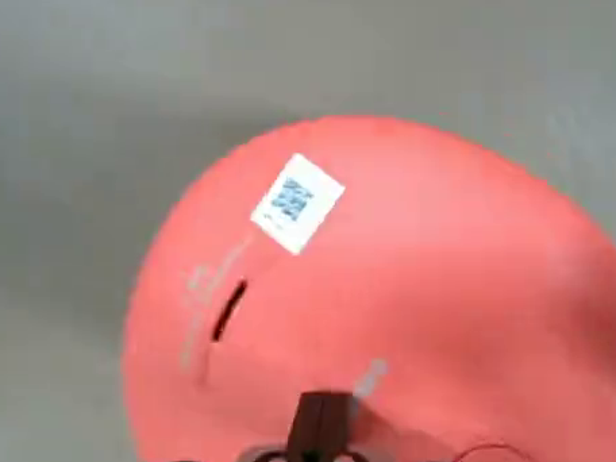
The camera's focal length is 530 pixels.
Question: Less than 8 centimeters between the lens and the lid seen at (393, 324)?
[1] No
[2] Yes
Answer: 1

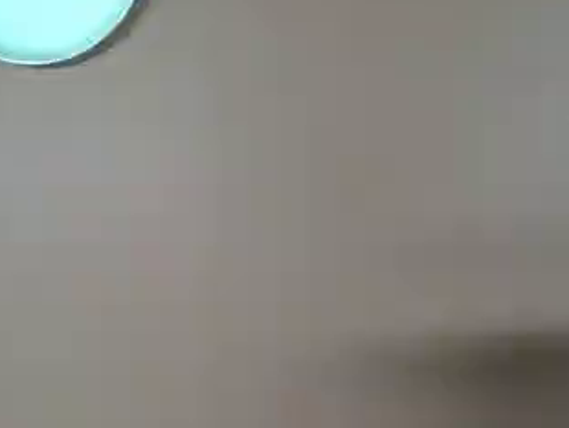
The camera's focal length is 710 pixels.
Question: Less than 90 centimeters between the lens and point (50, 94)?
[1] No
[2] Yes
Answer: 2

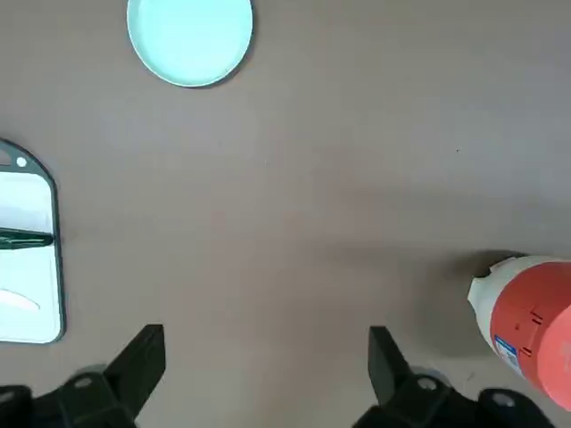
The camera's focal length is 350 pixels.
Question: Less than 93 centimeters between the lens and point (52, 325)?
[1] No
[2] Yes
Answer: 2

